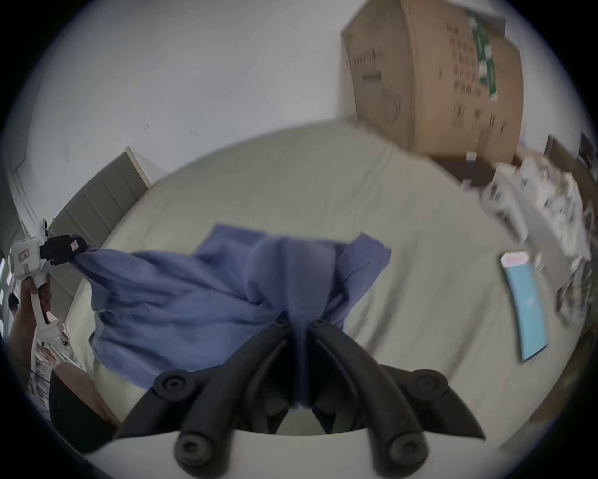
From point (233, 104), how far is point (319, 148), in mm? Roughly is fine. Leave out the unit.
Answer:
664
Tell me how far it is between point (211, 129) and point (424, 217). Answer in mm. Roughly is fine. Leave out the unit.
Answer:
1126
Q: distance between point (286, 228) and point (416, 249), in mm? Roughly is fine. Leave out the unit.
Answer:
206
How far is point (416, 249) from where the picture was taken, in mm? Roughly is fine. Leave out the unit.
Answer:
214
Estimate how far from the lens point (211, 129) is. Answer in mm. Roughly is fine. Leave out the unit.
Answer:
840
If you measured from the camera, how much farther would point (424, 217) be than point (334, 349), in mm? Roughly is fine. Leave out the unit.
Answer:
177
